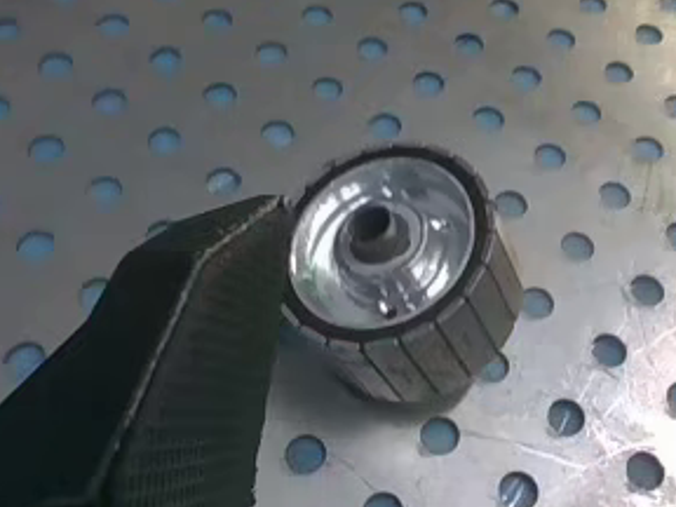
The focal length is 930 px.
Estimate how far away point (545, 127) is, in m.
0.191
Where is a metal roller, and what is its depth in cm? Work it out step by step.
Pixel: (407, 292)
Opposite edges: (351, 159), (440, 396)
Size in the image = √((440 - 351)² + (396 - 159)²) = 253 px
True size ≈ 4.0 cm
Depth = focal length × true size / size in the image = 930 × 4.0 / 253 = 14.7 cm
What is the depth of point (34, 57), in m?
0.184
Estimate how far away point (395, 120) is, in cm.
18.7
